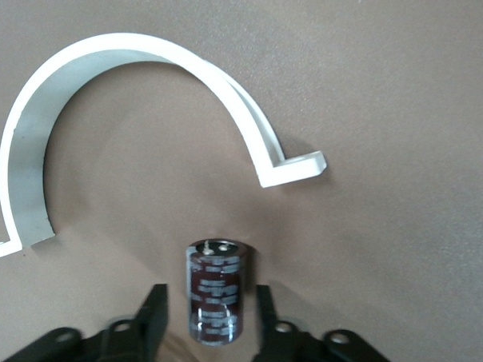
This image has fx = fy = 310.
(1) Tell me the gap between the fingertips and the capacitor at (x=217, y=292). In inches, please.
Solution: Roughly 1.0 in.
